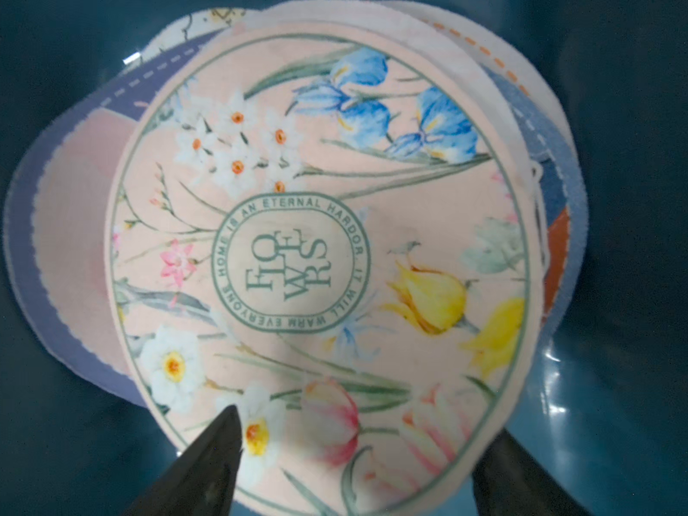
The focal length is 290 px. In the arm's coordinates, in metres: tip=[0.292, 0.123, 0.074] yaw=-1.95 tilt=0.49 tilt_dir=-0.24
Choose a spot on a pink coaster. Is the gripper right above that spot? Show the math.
Pink coaster: pixel (303, 224)
Where the gripper would land: (352, 419)
Error right in the image ≈ -0.020 m
Error up in the image ≈ 0.061 m
Image right, in the arm's axes = (cos(yaw), sin(yaw)) = (cos(-1.95), sin(-1.95)) = (-0.370, -0.929)
Image up, in the arm's axes = (-sin(yaw), cos(yaw)) = (0.929, -0.370)
Move = error right × image right + error up × image up = -0.020 × (-0.370, -0.929) + 0.061 × (0.929, -0.370) = (0.064, -0.004) m
New position = tip + move = (0.292, 0.123) + (0.064, -0.004) = (0.356, 0.119) m
Length of the move = √(0.064² + (-0.004)²) = 0.064 m
Lined up (within 0.02 m)? 0.064 ≥ 0.02, so no
